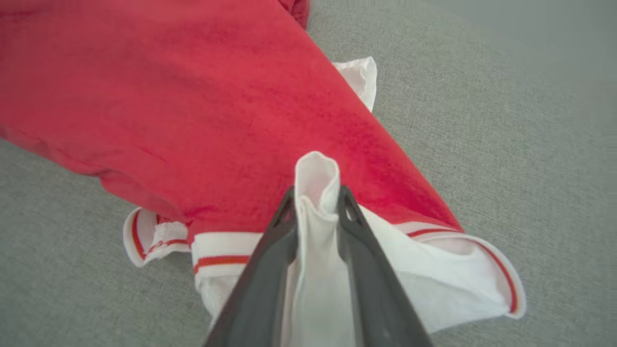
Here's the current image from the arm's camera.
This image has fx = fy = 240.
### Is it more than 9 cm from the camera to point (554, 304)?
Yes

### Is it more than 5 cm from the camera to point (201, 44)?
Yes

### Is it more than 6.6 cm from the camera to point (114, 202)?
Yes

